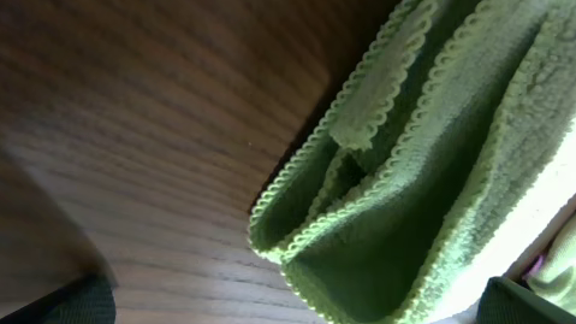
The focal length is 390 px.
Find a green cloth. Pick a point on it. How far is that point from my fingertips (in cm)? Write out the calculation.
Where the fingertips would meet: pixel (287, 295), depth ≈ 9.5 cm
Green cloth: pixel (386, 205), depth ≈ 9.8 cm
Forward = object depth − fingertip depth = 9.8 − 9.5 = 0.3 cm
Right of the fingertips ≈ 2.5 cm
Down from the fingertips ≈ -2.2 cm
Total distance = √(forward² + right² + down²) = √(0.3² + 2.5² + (-2.2)²) = 3.3 cm
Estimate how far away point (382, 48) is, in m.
0.093
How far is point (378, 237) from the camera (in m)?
0.107
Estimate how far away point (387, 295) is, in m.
0.101
